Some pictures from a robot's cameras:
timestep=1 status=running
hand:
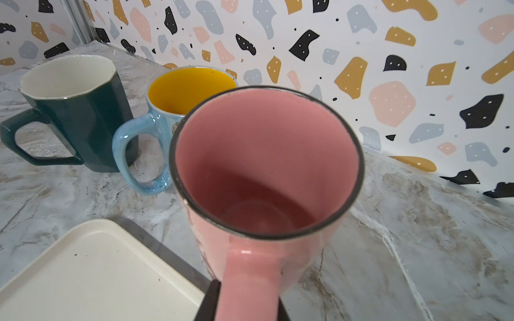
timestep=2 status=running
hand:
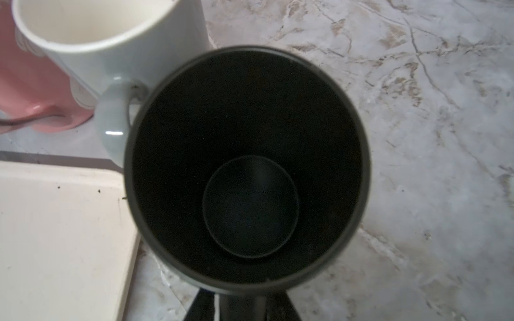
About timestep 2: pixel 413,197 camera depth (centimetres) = 16.4
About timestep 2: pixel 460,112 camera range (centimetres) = 18.8
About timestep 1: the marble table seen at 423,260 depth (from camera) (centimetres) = 23.8
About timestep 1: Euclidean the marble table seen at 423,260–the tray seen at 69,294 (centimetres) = 34.2
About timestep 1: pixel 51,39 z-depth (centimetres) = 49.4
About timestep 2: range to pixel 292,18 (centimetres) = 22.7
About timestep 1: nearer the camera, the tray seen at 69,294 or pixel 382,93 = tray seen at 69,294
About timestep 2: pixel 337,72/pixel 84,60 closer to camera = pixel 84,60
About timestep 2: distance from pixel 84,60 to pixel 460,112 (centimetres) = 25.2
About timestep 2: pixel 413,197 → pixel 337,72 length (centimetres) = 11.3
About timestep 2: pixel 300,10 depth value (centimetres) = 23.2
